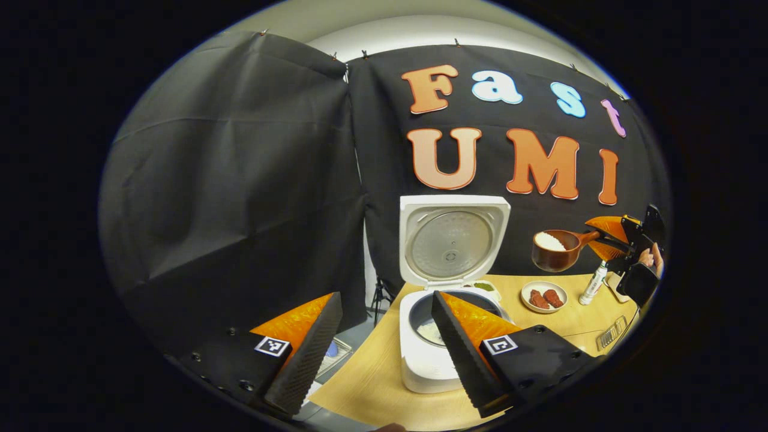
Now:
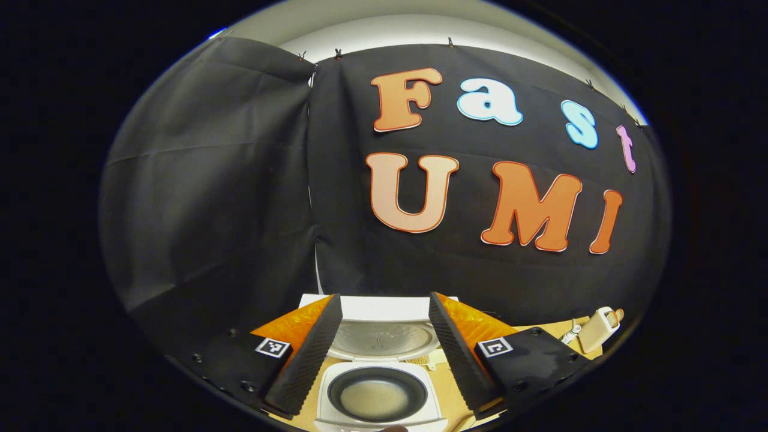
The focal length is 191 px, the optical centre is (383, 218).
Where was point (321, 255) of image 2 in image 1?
[369, 223]
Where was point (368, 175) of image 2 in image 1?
[410, 147]
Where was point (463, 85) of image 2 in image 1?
[474, 76]
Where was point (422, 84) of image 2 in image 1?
[443, 77]
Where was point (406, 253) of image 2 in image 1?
hidden
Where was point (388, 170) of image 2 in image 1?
[426, 141]
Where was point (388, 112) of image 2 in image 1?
[420, 99]
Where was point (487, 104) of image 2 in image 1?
[494, 90]
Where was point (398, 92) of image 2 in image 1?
[425, 84]
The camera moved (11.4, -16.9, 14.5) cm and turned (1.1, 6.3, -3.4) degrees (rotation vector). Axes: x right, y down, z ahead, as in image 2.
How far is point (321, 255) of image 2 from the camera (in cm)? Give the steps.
Match in image 1: (369, 223)
Lens distortion: too large to triangulate
Depth ≈ 89.7 cm
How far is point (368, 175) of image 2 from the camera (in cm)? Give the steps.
Match in image 1: (410, 147)
Lens distortion: too large to triangulate
Depth ≈ 72.6 cm
